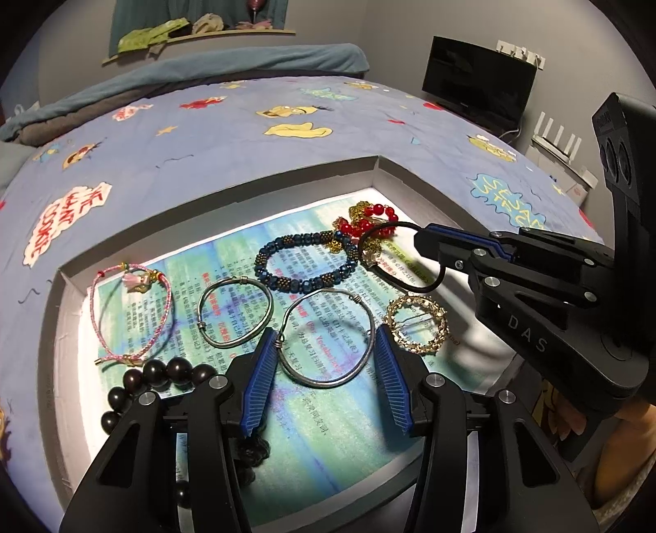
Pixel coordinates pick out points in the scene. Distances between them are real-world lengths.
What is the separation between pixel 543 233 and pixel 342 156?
235 mm

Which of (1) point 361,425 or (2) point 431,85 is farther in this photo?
(2) point 431,85

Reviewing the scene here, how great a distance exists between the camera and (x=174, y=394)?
100 millimetres

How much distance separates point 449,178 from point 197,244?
11.40 inches

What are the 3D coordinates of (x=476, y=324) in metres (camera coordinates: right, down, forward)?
(0.094, 0.034, 0.137)

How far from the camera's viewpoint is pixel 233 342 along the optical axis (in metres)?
0.122

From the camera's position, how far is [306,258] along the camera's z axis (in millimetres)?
167

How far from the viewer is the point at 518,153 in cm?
48.8

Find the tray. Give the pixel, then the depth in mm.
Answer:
(230,193), 165 mm

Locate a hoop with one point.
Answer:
[328, 336]

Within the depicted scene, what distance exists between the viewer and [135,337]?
117 millimetres

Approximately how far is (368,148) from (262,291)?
260 mm

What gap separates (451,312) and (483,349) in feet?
0.107

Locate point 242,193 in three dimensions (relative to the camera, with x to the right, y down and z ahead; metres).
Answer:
(-0.062, -0.056, 0.170)

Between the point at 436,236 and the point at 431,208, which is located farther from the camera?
the point at 431,208

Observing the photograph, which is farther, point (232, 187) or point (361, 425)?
point (232, 187)

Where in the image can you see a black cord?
[400, 254]

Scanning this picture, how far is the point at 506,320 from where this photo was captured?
7.8cm

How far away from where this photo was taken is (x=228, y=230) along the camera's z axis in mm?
179

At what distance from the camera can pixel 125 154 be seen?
0.930 ft
